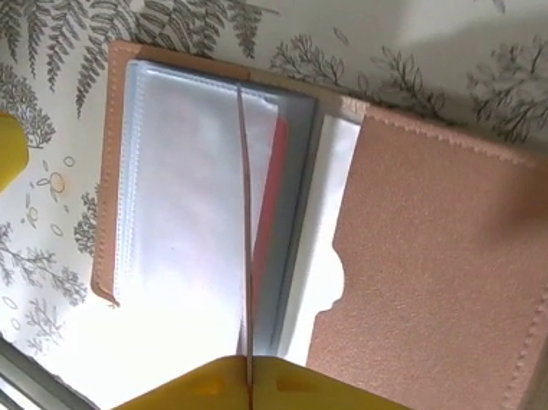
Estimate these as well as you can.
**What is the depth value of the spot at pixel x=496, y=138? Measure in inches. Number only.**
6

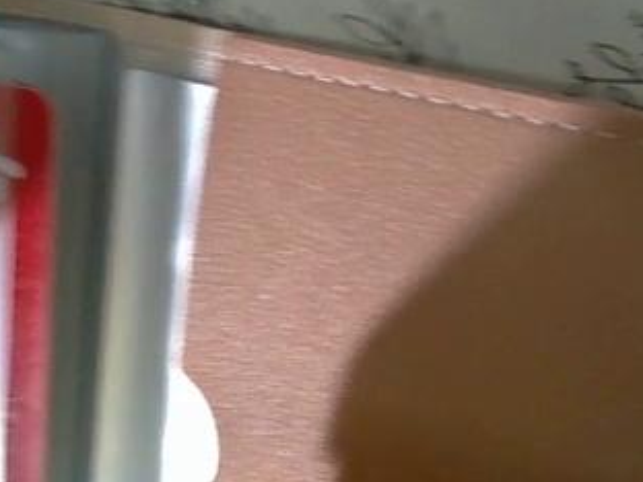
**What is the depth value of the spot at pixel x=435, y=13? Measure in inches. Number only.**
4

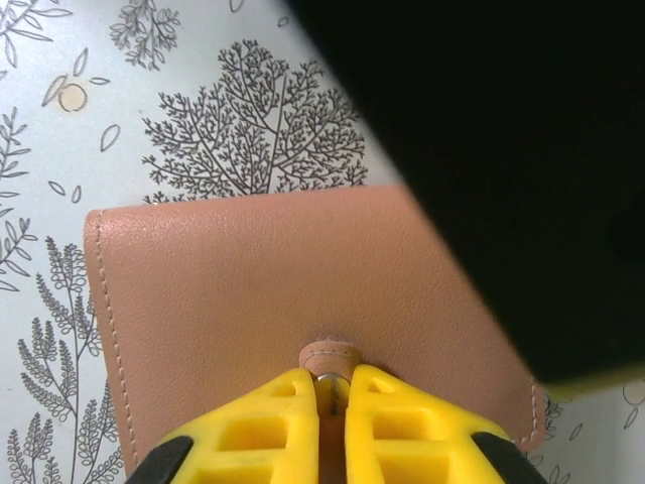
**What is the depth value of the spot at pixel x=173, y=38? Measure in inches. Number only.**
4

